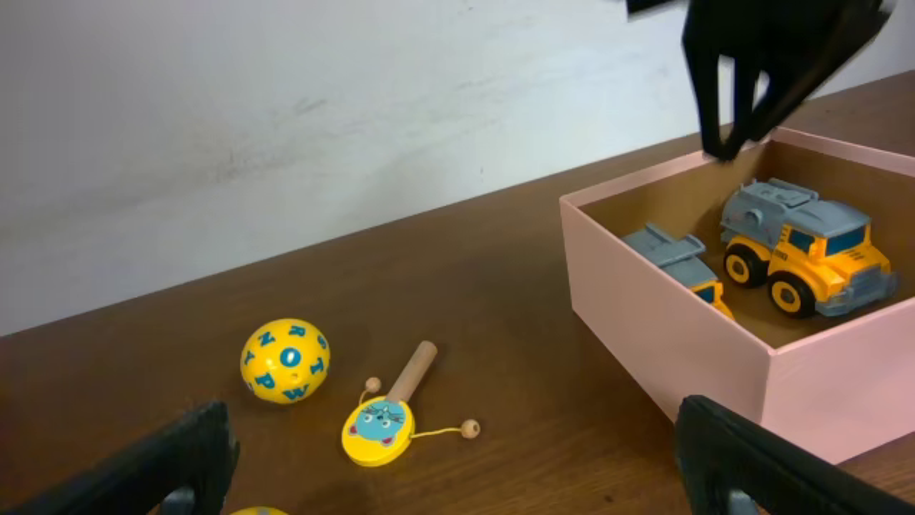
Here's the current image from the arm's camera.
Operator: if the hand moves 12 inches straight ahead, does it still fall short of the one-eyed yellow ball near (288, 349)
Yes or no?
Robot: No.
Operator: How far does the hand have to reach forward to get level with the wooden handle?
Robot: 8.2 inches or so.
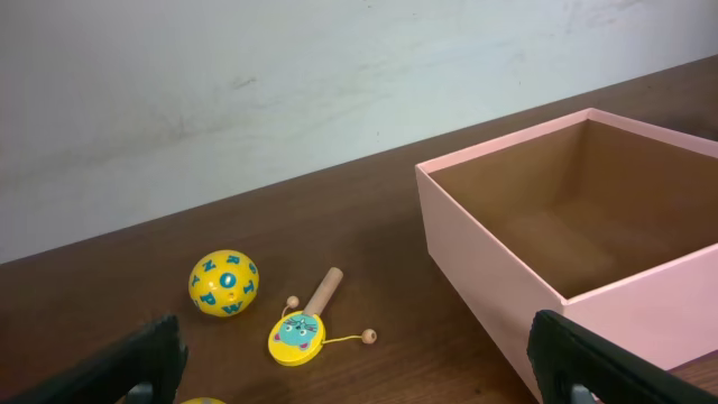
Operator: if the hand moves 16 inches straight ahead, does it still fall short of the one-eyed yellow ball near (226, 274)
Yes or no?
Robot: No.
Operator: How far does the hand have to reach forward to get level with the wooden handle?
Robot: 8.0 inches or so.
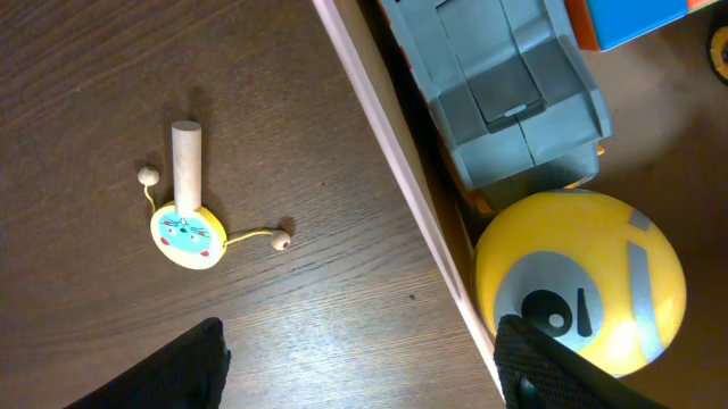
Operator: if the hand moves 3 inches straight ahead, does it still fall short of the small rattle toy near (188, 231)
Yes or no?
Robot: Yes.
